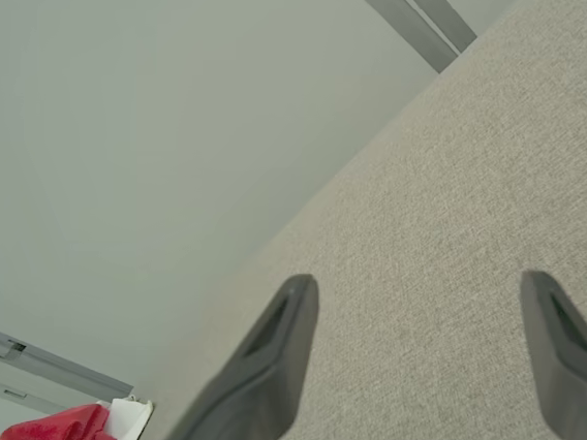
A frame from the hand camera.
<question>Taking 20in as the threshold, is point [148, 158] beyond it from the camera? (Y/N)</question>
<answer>Y</answer>
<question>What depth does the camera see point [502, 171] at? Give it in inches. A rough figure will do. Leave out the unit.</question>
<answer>10</answer>
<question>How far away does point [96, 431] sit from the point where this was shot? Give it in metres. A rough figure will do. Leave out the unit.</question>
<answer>0.54</answer>
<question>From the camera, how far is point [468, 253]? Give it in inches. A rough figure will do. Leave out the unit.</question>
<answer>10</answer>
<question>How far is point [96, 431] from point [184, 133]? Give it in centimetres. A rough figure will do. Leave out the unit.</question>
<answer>46</answer>
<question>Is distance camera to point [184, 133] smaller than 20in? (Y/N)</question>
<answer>N</answer>
